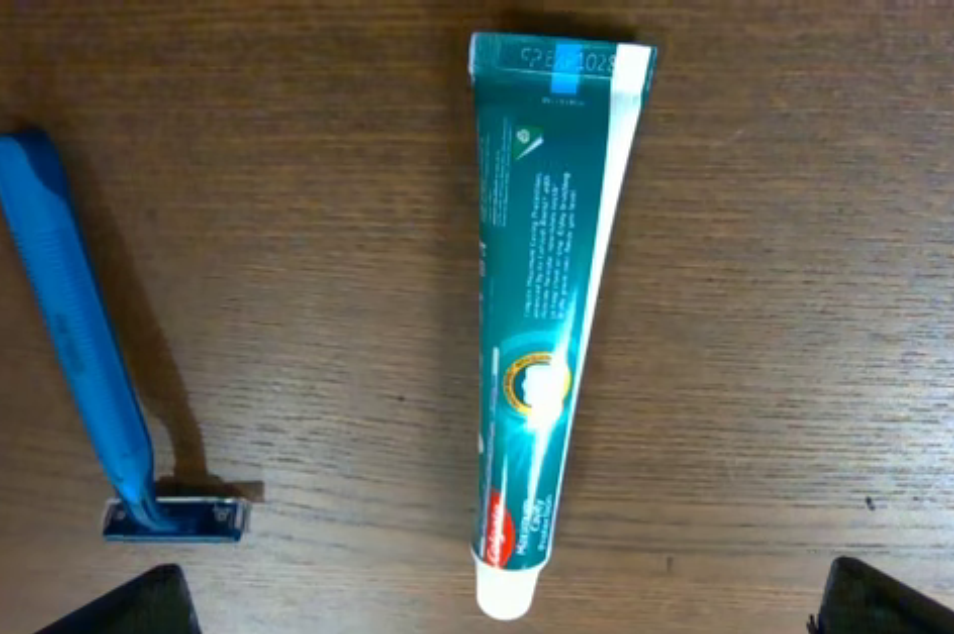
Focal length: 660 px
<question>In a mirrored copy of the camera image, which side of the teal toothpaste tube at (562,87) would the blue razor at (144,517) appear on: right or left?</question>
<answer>Right.</answer>
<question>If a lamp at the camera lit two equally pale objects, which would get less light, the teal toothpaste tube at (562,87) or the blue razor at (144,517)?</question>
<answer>The blue razor.</answer>
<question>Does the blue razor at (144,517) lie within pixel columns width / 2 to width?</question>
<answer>No.</answer>
